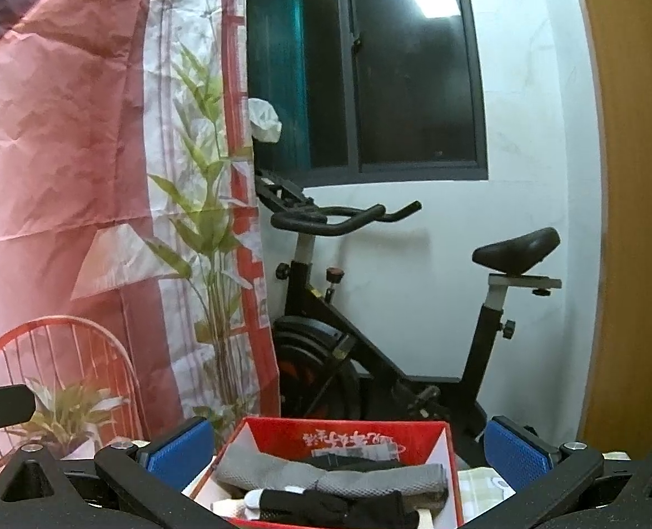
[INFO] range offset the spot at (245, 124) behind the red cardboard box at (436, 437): 56.7 cm
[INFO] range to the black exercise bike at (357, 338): 123.7 cm
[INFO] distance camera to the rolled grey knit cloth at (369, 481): 42.9 cm
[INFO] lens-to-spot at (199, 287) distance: 96.2 cm
